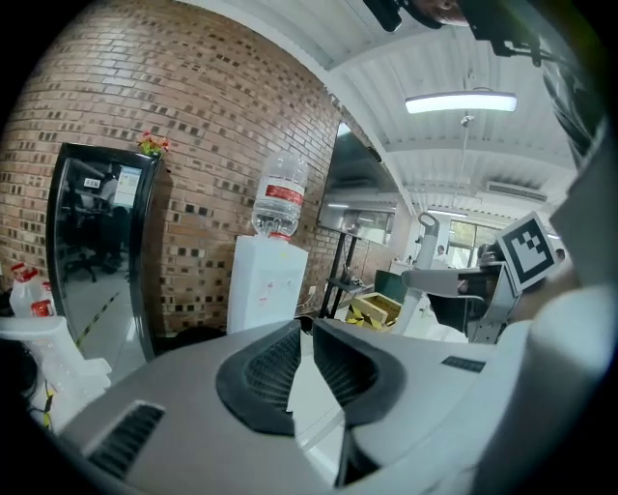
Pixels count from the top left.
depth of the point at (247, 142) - 32.1 inches
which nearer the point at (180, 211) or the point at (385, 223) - the point at (180, 211)
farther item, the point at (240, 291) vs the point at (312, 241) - the point at (312, 241)
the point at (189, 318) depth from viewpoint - 30.3 inches
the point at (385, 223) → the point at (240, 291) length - 63.9 inches
